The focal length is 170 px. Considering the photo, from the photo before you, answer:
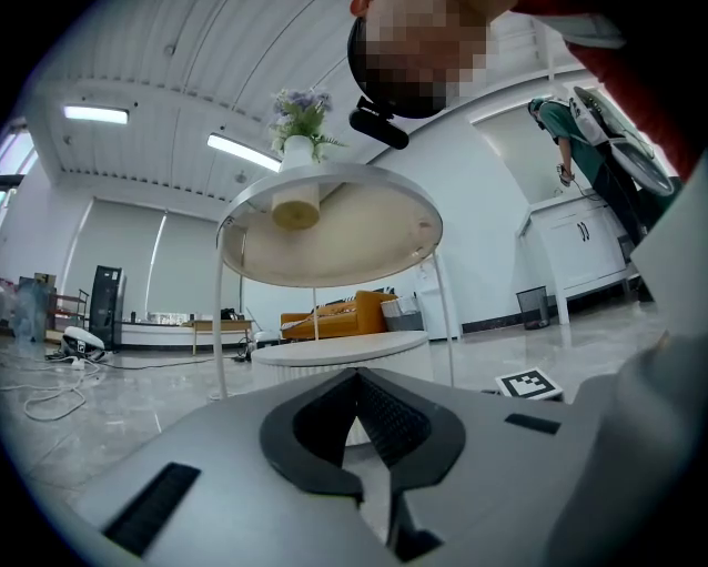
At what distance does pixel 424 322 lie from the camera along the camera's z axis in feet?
4.602

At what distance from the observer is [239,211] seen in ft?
0.699

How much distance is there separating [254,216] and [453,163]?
2276mm

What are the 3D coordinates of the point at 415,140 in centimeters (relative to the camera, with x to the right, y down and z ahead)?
(86.8, -203.5, 189.3)

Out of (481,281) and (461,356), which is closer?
(461,356)

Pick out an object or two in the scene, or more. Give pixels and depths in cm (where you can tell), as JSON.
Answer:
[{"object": "orange sofa", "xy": [331, 322], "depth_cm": 165.8}, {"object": "taller round side table", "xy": [331, 232]}, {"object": "flower vase", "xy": [297, 144], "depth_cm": 31.4}, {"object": "low table", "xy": [331, 352]}, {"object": "person", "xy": [575, 132]}]

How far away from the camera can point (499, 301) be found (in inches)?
48.71

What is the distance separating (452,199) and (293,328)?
2.473m

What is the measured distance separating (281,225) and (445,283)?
1.375 metres

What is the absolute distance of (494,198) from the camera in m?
1.292

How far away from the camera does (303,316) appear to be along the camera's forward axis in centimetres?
259.3

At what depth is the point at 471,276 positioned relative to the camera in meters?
1.429

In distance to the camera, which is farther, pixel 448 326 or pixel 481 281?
pixel 481 281

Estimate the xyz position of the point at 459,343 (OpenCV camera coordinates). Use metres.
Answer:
(0.773, 0.436, 1.069)

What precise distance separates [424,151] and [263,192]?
252.5 cm

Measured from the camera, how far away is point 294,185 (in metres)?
0.191

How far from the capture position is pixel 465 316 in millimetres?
1429

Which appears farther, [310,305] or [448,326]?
[310,305]
